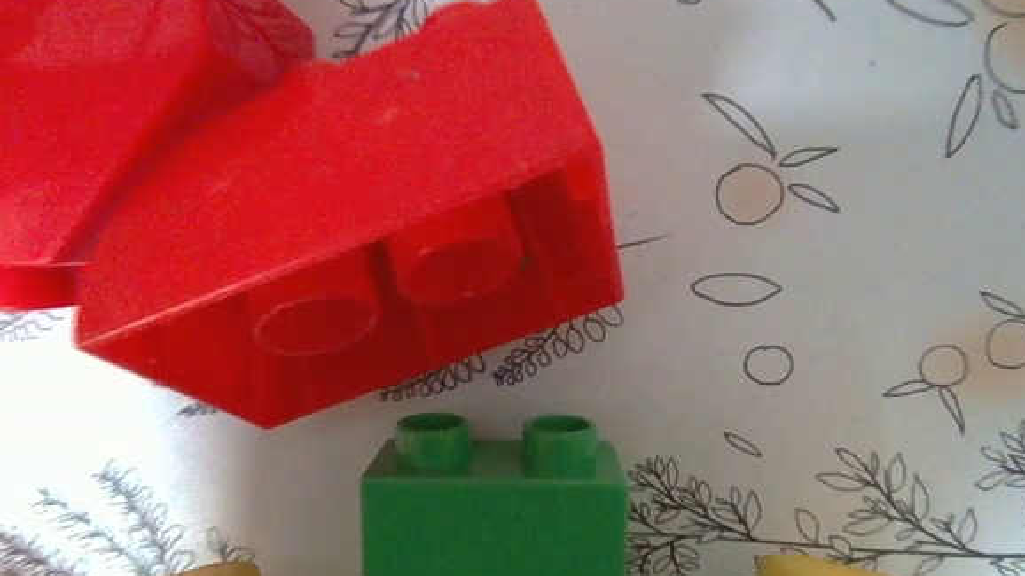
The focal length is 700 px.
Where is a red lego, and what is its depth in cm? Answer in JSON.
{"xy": [281, 234], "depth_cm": 5.9}
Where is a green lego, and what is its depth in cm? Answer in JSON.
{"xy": [493, 539], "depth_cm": 7.9}
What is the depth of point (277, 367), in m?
0.078
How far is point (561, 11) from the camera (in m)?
0.087
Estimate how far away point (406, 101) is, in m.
0.061
